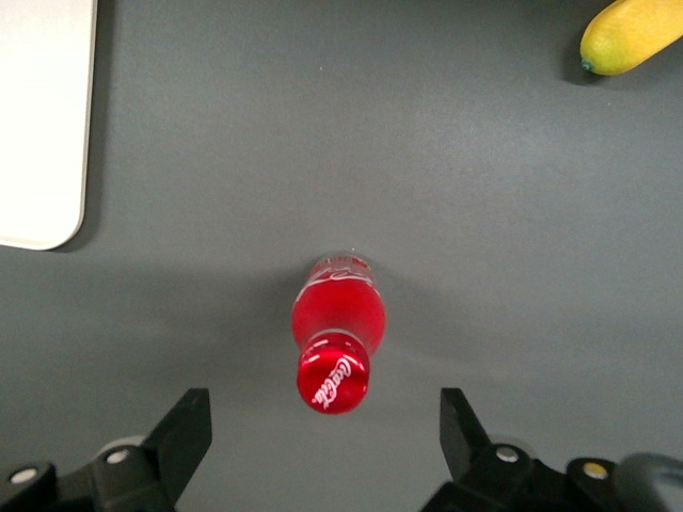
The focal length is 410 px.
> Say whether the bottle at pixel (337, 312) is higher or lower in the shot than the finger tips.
higher
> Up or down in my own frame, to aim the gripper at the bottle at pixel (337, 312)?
up
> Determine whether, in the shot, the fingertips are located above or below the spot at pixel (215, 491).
above
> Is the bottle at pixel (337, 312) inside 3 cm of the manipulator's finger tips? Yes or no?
no
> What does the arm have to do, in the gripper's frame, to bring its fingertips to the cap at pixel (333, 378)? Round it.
right: 0 cm; up: 1 cm; back: 0 cm
